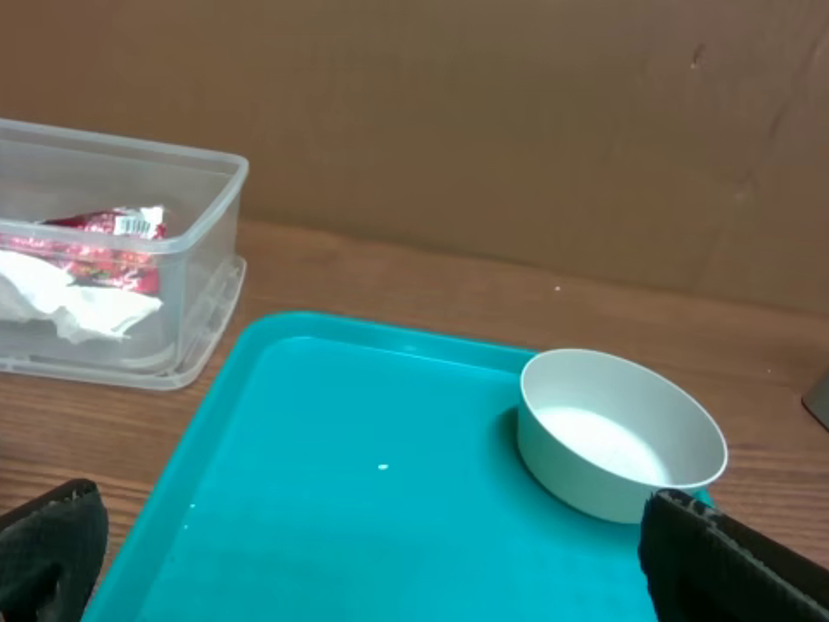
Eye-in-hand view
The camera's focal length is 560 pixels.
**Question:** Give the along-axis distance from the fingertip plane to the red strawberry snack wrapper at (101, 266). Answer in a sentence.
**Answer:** In the gripper's forward direction, the gap from the tips to the red strawberry snack wrapper at (101, 266) measures 9.0 inches.

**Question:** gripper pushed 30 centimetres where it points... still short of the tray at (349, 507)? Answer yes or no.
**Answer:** no

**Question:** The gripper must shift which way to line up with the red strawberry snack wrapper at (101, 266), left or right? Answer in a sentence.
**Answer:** Relative to the end effector, the red strawberry snack wrapper at (101, 266) falls on the left.

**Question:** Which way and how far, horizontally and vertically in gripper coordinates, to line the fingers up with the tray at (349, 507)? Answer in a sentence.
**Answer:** To line the gripper up with the tray at (349, 507) in its own frame, it should move 0.5 inches to the left and 6.0 inches down.

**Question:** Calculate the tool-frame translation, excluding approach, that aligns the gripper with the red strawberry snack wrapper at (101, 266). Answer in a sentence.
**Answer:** The in-plane displacement from the gripper axis to the red strawberry snack wrapper at (101, 266) amounts to 6.2 inches to the left and 1.8 inches down.

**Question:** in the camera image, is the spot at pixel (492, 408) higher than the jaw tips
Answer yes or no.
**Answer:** Yes.

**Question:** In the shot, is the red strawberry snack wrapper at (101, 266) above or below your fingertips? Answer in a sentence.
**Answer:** The red strawberry snack wrapper at (101, 266) appears above the fingertips in the shot.

